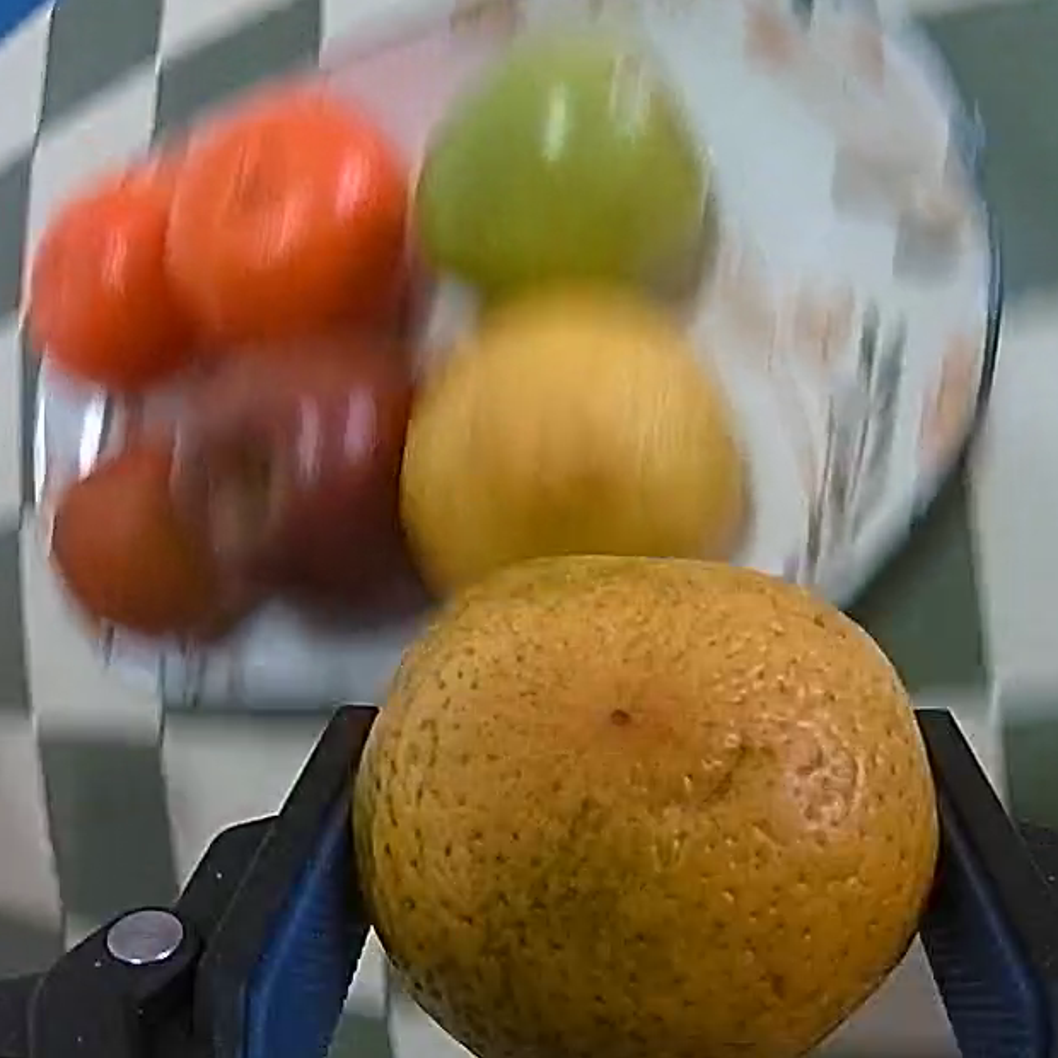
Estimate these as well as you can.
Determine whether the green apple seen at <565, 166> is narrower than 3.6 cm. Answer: nope
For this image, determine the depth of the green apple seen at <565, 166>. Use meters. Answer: 0.187 m
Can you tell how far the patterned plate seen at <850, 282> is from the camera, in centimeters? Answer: 20.6 cm
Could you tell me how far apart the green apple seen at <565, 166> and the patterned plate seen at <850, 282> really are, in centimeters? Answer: 6.1 cm
